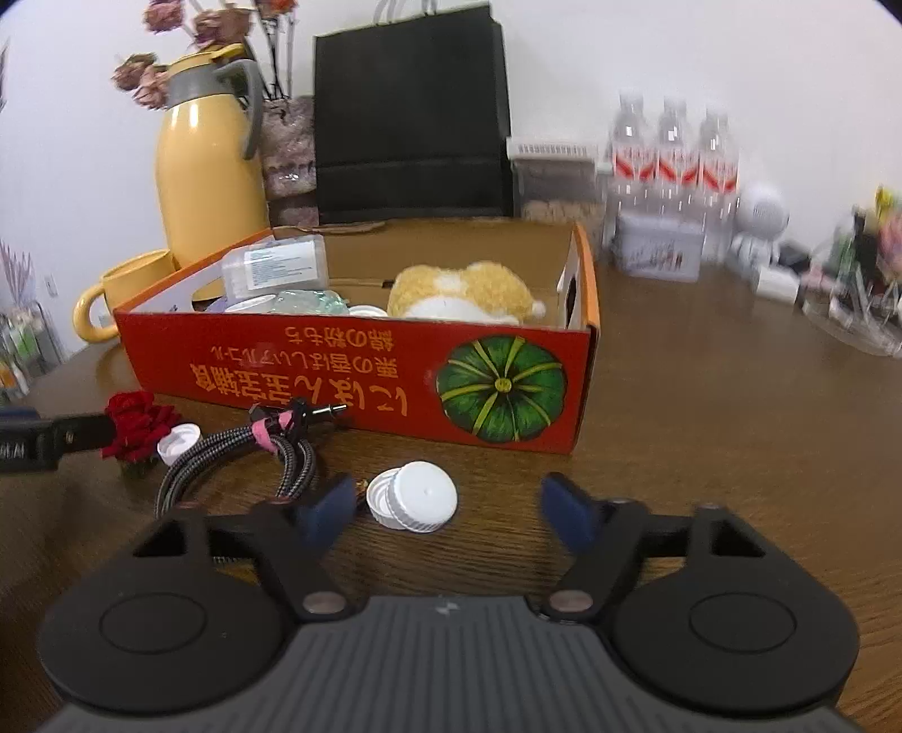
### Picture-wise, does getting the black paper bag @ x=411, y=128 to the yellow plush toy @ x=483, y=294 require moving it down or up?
Down

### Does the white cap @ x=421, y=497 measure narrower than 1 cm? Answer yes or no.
No

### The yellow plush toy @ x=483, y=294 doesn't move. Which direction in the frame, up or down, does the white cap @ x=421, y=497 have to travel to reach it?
Up

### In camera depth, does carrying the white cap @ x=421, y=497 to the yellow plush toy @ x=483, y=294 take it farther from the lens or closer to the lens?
Farther

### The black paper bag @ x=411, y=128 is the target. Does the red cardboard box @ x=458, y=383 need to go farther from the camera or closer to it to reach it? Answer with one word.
Farther

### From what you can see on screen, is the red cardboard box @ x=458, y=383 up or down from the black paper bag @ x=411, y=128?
Down

